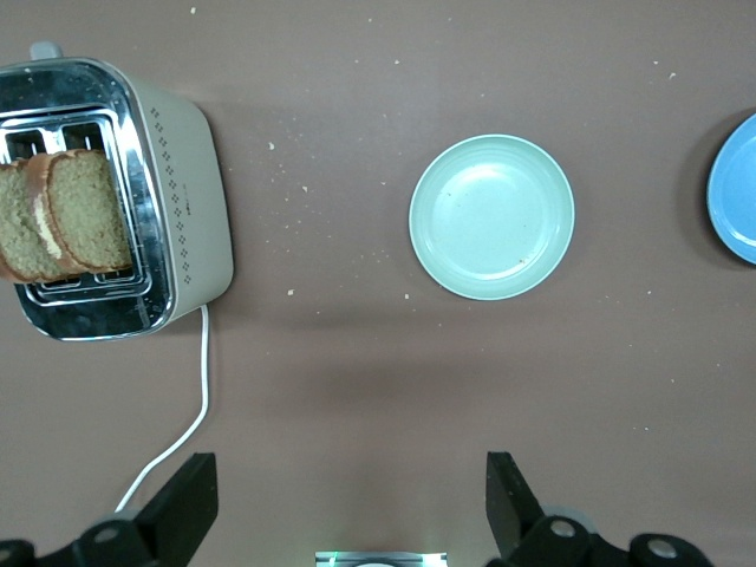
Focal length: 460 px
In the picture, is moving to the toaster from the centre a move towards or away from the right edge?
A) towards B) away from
B

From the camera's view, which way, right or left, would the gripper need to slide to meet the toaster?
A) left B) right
A

